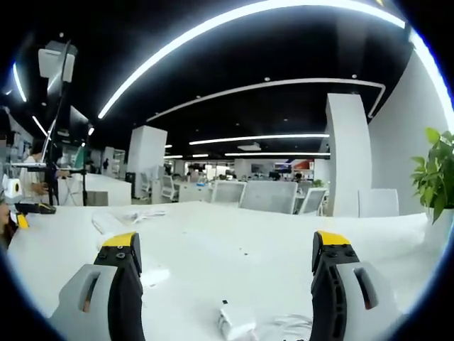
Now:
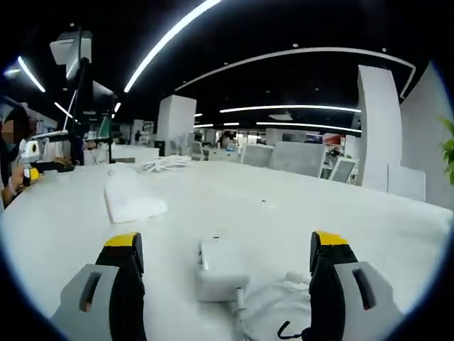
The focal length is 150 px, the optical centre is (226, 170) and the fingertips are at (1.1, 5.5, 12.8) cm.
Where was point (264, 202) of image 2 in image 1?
[247, 255]
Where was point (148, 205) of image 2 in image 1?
[149, 272]
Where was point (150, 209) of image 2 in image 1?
[151, 276]
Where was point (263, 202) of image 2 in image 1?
[247, 255]
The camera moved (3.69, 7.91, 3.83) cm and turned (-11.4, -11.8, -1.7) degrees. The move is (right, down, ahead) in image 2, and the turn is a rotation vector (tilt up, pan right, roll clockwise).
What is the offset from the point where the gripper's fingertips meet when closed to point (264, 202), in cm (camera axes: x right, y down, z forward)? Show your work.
Same point in image 1: (247, 255)
Lens distortion: too large to triangulate
Depth by eye ~ 33.1 cm
Right of the camera ~ 8.7 cm
Down from the camera ~ 7.3 cm
Offset = (right, down, depth) - fingertips = (8.7, 7.3, 33.1) - (1.1, 5.5, 12.8) = (7.6, 1.8, 20.3) cm
Would the fingertips close on that exact spot? no
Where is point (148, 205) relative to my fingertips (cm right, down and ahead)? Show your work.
Same point in image 1: (149, 272)
Lens distortion: too large to triangulate
Depth by eye ~ 20.0 cm
Right of the camera ~ -11.7 cm
Down from the camera ~ 5.4 cm
Offset = (right, down, depth) - fingertips = (-11.7, 5.4, 20.0) - (1.1, 5.5, 12.8) = (-12.8, -0.1, 7.2) cm
Would the fingertips close on that exact spot? no
